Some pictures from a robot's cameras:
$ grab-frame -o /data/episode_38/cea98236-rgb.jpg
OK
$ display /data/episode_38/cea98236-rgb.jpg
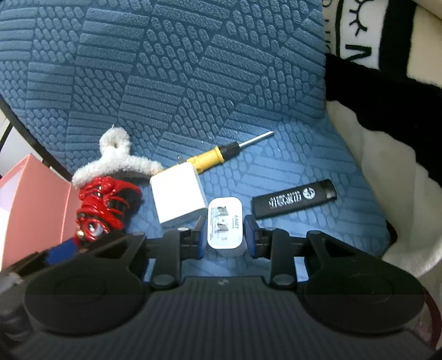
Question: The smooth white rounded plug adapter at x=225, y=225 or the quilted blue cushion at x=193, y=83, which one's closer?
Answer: the smooth white rounded plug adapter

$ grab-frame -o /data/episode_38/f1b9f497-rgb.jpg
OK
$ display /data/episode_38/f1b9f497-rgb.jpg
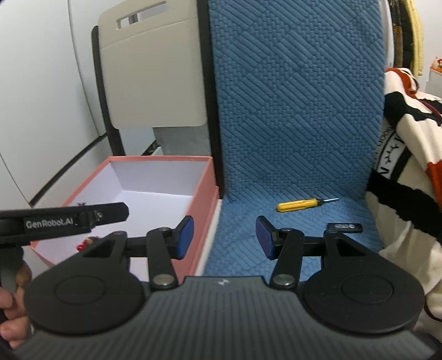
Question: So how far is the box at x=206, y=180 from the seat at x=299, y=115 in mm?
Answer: around 230 mm

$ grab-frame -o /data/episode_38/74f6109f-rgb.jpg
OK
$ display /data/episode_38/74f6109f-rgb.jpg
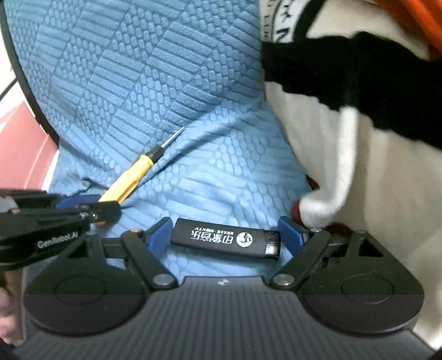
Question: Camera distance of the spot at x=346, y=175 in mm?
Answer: around 110 mm

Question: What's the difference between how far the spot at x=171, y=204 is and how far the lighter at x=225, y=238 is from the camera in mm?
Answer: around 68 mm

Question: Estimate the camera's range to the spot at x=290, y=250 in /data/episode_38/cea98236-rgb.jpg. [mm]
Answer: around 75 mm

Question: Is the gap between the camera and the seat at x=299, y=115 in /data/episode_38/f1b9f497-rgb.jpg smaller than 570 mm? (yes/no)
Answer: yes

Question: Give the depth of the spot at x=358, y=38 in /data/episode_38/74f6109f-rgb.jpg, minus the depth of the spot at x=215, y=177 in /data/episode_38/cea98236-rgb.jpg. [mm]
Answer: -141 mm

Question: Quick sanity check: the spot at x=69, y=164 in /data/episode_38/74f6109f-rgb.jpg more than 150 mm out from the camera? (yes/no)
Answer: yes

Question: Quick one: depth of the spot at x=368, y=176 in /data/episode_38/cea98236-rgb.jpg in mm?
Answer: around 177 mm

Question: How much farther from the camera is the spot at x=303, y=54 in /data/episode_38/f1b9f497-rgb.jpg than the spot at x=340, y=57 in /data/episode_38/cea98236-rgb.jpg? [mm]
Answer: 163 mm

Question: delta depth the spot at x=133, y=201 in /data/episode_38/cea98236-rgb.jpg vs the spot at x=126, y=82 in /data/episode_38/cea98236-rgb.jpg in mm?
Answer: around 52 mm

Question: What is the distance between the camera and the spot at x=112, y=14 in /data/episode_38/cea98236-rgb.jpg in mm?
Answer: around 116 mm

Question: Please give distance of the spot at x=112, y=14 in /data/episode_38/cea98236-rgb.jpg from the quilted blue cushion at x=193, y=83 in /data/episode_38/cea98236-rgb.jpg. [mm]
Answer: around 107 mm

